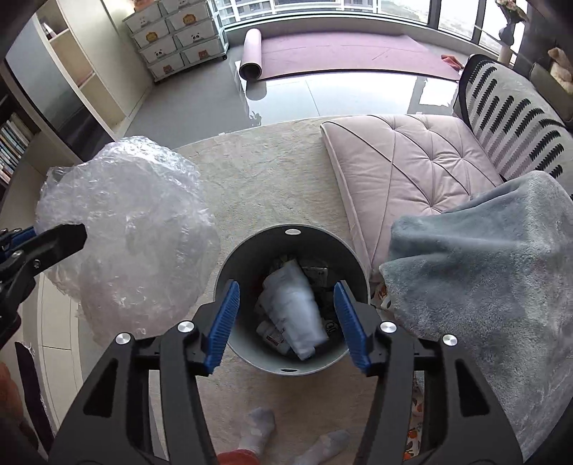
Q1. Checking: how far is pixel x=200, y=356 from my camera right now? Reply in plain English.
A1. Pixel x=200, y=356 sits about 2.5 inches away.

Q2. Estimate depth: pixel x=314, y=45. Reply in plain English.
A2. Roughly 47.1 inches.

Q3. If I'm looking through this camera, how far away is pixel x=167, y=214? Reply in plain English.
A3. 4.1 inches.

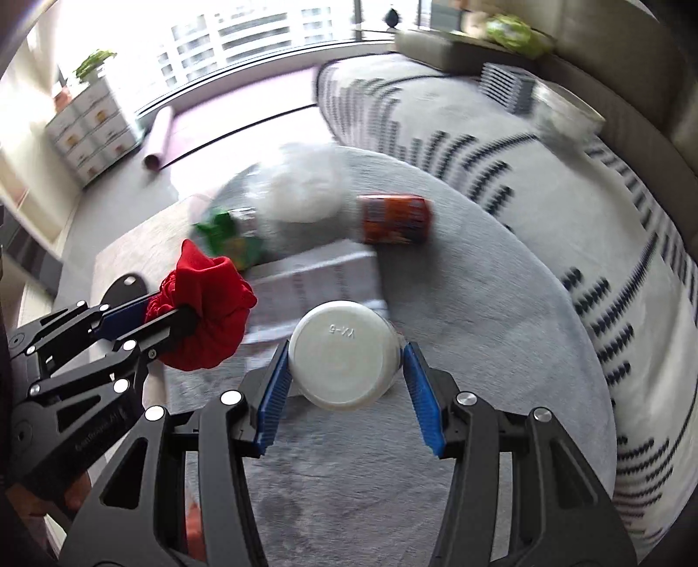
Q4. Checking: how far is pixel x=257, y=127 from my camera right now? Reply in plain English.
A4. Pixel x=257, y=127 sits about 51.1 inches away.

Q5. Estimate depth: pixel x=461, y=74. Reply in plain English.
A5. Roughly 24.9 inches.

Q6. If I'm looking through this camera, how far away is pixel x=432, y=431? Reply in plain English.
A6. 2.9 inches.

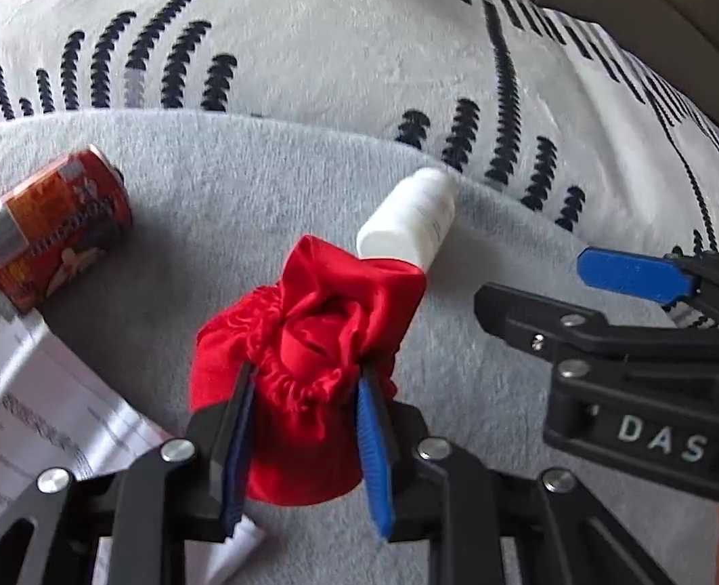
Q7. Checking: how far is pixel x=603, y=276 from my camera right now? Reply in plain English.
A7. Pixel x=603, y=276 sits about 6.7 inches away.

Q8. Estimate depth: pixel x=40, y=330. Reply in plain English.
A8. Roughly 5.9 inches.

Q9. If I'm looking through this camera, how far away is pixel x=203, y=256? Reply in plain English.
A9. 9.2 inches.

